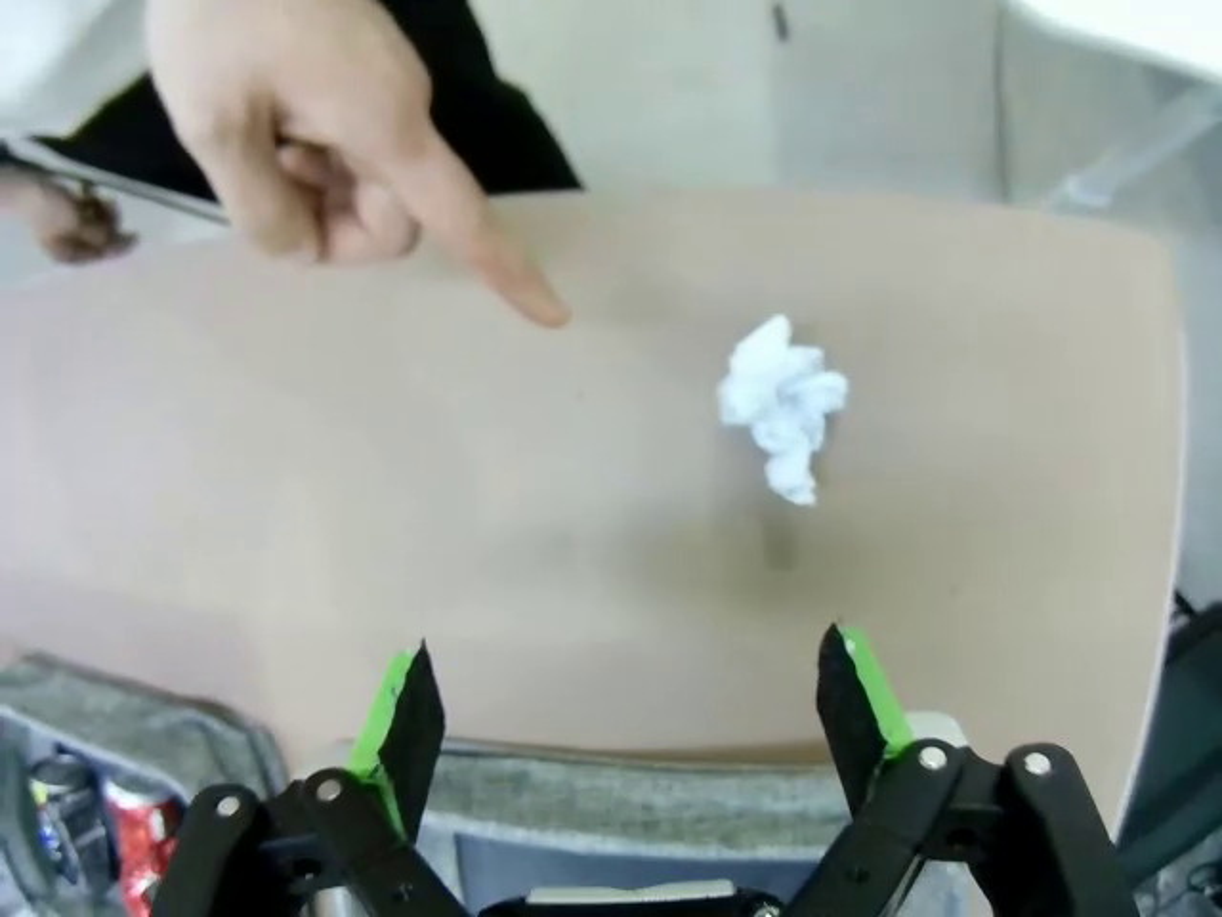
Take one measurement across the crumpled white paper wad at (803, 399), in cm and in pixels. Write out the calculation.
Actual size ≈ 4.6 cm
Edge pixels: (755, 441), (836, 371)
Size in pixels = √((836 - 755)² + (441 - 371)²) = 107 px
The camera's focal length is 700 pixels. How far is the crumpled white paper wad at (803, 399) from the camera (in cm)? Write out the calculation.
Depth = focal length · actual size / size in pixels = 700 · 4.6 / 107 = 30.1 cm
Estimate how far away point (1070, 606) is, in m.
0.28
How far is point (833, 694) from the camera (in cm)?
12.4
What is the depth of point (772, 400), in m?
0.27
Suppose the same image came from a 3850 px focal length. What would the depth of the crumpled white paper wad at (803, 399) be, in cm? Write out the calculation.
Depth = focal length · actual size / size in pixels = 3850 · 4.6 / 107 = 165.5 cm
